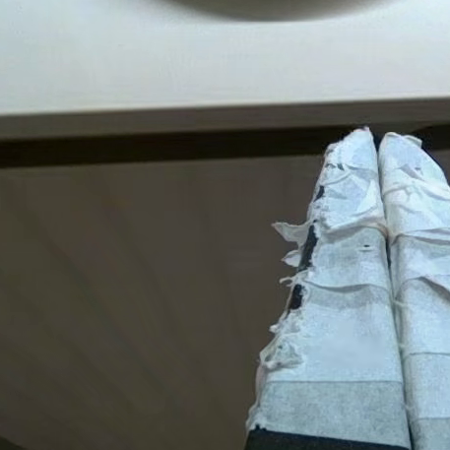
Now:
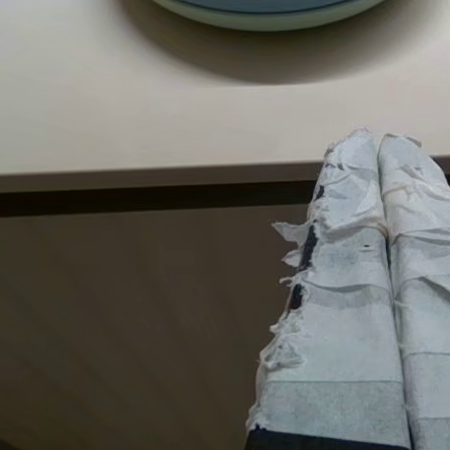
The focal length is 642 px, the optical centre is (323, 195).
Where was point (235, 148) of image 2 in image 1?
[221, 87]
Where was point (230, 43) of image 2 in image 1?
out of view
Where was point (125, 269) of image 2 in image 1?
[104, 232]
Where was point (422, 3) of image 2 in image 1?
out of view
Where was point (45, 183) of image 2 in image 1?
[10, 127]
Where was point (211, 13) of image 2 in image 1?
out of view
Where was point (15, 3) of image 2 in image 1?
out of view
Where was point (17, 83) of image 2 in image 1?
out of view
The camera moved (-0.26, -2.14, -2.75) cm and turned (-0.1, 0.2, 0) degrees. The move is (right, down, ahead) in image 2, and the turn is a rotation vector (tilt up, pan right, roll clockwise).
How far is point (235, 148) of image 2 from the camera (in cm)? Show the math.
Match in image 1: (221, 87)
Lens distortion: small
With the camera's turn undone = (221, 87) rotated by (0.1, -0.2, 0) degrees = (219, 86)
Shift in y = 86 - 148 = -62 px
Pixels from centre = 86 - 195 = -109 px
Depth = (focal length * move down - pixels from centre * move ahead) / shift = (642 * (-2.14) - (-109) * (-2.75)) / (-62) = (-1373.88 - 299.75) / (-62) = -1673.63 / (-62) = 27.0 cm
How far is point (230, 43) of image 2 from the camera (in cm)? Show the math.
Match in image 1: out of view, so can't triangulate
Depth ≈ 29.8 cm
